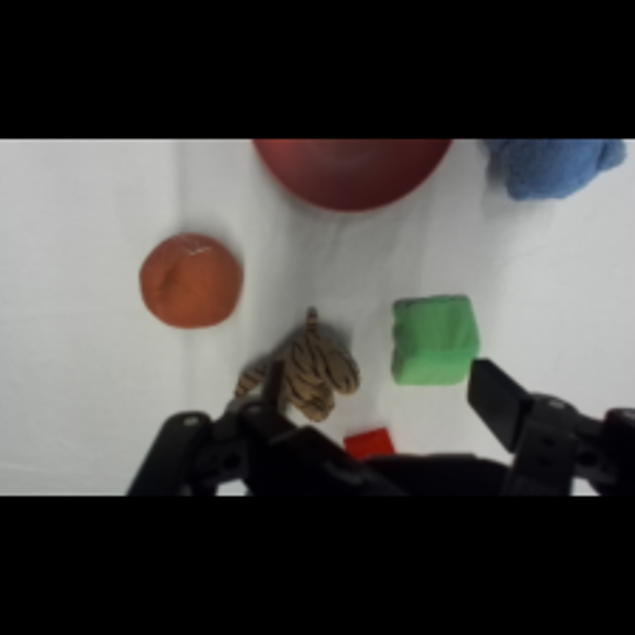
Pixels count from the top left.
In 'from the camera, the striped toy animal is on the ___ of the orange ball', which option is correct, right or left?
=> Right.
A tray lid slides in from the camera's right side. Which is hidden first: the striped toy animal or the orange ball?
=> The striped toy animal.
